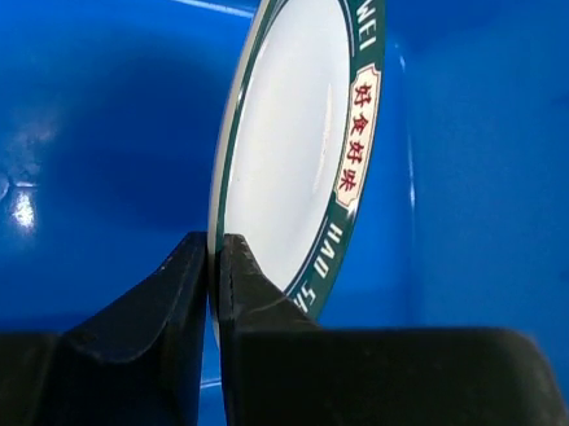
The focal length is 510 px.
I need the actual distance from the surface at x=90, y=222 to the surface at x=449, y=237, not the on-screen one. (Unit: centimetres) My estimate is 25.1 cm.
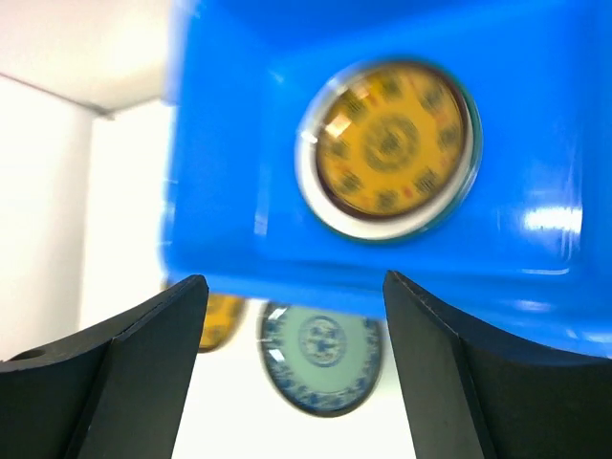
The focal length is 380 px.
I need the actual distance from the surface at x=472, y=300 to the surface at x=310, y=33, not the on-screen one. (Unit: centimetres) My estimate is 33.1 cm.
